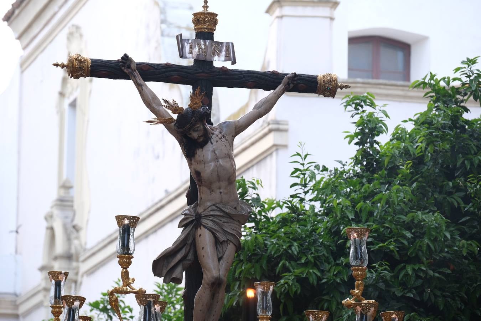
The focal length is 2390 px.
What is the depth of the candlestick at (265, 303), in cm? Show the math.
Edges: (264, 281), (264, 320)
Real size ≈ 30.7 cm
Size in pixels = 320 - 281 = 39 px
Depth = focal length × real size / size in pixels = 2390 × 30.7 / 39 = 1881.4 cm
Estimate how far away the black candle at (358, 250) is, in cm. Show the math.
Edges: (357, 237), (358, 266)
Real size ≈ 21.1 cm
Size in pixels = √((358 - 357)² + (266 - 237)²) = 29 px
Depth = focal length × real size / size in pixels = 2390 × 21.1 / 29 = 1738.9 cm
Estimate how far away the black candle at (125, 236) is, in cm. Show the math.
Edges: (125, 218), (124, 254)
Real size ≈ 26.8 cm
Size in pixels = √((125 - 124)² + (254 - 218)²) = 36 px
Depth = focal length × real size / size in pixels = 2390 × 26.8 / 36 = 1779.2 cm
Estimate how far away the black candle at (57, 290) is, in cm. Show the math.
Edges: (58, 280), (57, 304)
Real size ≈ 19.6 cm
Size in pixels = √((58 - 57)² + (304 - 280)²) = 24 px
Depth = focal length × real size / size in pixels = 2390 × 19.6 / 24 = 1951.8 cm
